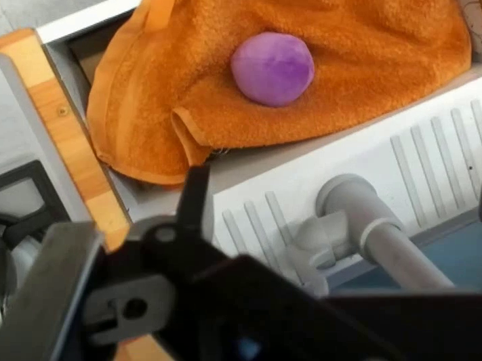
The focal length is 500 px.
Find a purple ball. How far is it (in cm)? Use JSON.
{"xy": [274, 68], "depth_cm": 39.0}
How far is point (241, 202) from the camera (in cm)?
38.0
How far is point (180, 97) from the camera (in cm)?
40.2
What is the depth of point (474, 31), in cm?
40.6
